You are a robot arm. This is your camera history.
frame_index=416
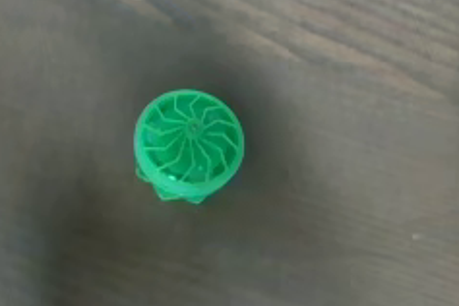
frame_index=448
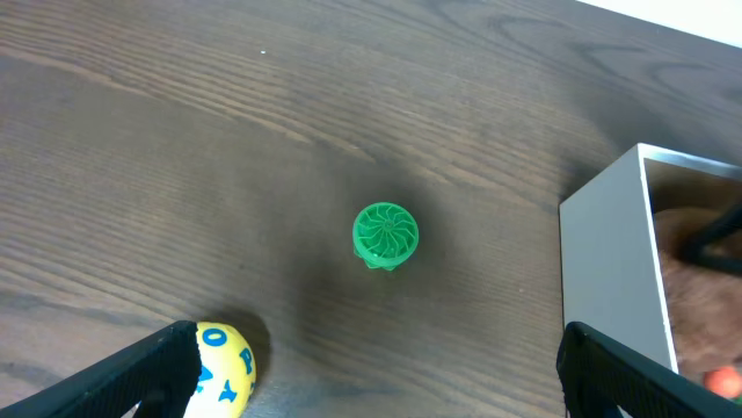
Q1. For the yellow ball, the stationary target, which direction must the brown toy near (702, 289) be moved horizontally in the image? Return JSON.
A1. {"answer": "left"}

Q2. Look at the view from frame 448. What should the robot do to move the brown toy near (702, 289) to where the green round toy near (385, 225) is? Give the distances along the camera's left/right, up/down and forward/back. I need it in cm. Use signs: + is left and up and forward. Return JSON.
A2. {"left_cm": 21, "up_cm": 4, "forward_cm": 4}

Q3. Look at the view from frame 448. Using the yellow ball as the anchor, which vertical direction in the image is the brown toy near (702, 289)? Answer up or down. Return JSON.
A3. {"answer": "up"}

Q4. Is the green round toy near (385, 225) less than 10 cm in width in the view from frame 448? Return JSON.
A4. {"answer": true}

